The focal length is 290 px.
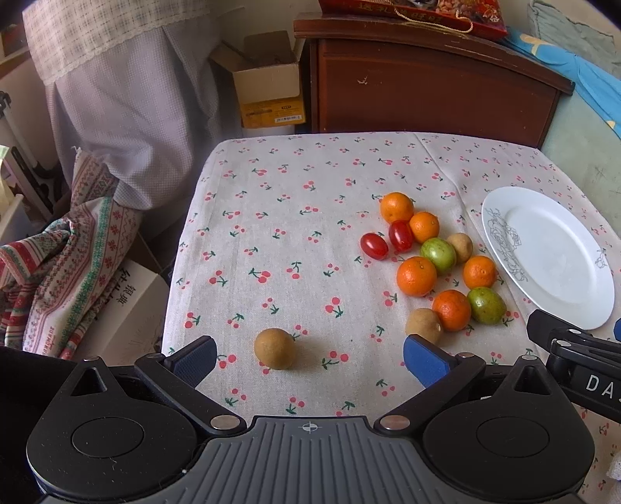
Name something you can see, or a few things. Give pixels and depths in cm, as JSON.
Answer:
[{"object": "cardboard box", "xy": [266, 90], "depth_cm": 46.5}]

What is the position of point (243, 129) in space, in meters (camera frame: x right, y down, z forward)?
(-0.142, -0.289, 0.544)

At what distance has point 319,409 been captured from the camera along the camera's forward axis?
0.17 meters

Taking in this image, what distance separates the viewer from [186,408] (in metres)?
0.06

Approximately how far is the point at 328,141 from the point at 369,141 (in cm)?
5.7

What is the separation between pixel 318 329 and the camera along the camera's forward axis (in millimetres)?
209

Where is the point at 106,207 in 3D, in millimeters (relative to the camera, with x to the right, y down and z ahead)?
(-327, -97, 371)

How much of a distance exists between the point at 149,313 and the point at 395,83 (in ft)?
1.66

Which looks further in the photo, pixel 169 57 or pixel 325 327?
pixel 169 57

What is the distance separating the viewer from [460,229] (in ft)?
0.87

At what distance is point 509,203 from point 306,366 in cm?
29.5

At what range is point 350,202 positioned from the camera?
0.29 m

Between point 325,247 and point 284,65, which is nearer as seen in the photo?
point 325,247

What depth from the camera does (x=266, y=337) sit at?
7.13 inches

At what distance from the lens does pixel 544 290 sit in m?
0.21

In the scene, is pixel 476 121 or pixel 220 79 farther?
pixel 220 79

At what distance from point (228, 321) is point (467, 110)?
1.512 feet

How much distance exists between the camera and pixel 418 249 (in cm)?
25.3
